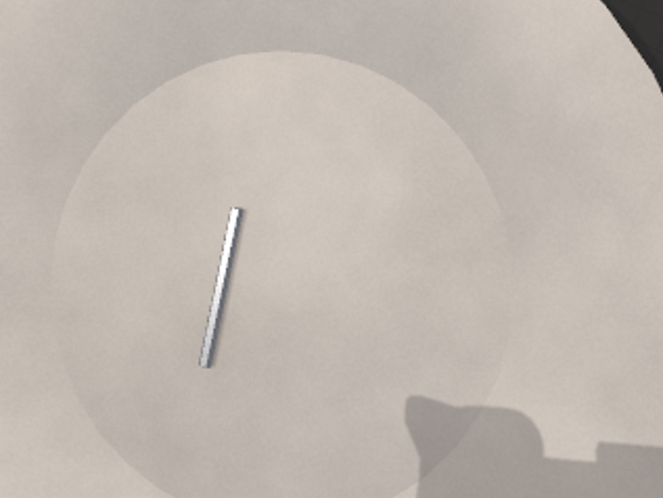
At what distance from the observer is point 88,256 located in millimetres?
228

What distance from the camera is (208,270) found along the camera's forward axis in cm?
22.0

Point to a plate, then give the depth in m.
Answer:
(375, 302), 0.210 m

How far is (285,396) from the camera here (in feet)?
0.714

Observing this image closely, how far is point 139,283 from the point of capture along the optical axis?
225 millimetres

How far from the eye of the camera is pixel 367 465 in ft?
0.701

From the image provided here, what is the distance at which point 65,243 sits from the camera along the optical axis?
229mm

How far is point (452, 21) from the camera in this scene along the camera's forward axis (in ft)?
0.627

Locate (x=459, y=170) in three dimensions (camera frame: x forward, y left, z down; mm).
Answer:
(201, -33, -20)

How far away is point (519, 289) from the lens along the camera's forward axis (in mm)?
200
